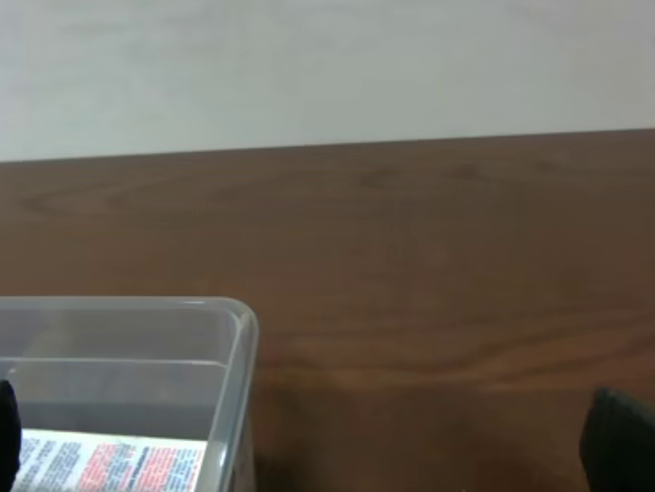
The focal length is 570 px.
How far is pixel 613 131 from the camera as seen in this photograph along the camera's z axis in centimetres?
59.5

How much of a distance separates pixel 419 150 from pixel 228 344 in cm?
39.6

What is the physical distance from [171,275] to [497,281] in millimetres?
238

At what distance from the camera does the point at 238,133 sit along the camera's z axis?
0.59 metres

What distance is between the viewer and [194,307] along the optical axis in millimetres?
242

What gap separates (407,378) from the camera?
33.4 cm

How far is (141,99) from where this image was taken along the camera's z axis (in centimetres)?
57.8

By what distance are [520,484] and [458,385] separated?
0.06 meters

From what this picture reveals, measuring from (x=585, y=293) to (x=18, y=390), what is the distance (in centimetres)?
34.3

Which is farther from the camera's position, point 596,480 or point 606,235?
point 606,235

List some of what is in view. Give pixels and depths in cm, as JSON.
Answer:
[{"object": "white box", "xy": [103, 480], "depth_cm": 25.1}]

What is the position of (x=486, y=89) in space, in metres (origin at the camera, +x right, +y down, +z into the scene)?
(0.157, -0.155, 0.565)

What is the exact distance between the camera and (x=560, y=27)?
53.4 cm

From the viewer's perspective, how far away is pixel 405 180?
535 millimetres

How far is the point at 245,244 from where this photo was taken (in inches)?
18.19

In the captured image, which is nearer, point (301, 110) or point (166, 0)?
point (166, 0)

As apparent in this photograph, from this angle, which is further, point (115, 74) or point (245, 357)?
point (115, 74)

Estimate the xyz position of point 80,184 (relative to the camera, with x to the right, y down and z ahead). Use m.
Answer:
(-0.257, -0.064, 0.577)
